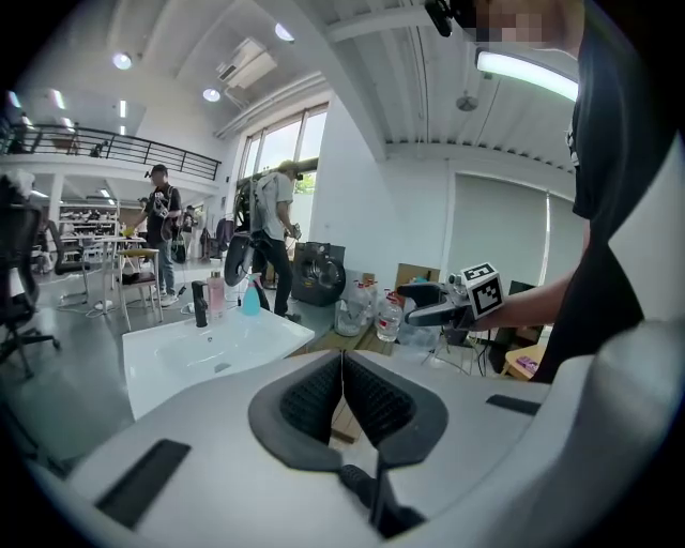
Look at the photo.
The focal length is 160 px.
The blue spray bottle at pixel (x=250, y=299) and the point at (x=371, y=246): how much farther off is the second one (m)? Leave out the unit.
2.06
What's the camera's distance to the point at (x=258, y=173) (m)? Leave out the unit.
4.21
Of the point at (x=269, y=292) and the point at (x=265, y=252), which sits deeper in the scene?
point at (x=269, y=292)
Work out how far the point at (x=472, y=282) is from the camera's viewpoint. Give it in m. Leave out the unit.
0.21
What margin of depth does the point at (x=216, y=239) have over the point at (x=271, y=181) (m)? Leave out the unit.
3.08
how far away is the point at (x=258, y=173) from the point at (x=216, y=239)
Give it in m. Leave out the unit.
2.43
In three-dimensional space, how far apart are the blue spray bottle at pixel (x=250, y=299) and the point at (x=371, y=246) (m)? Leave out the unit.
2.34
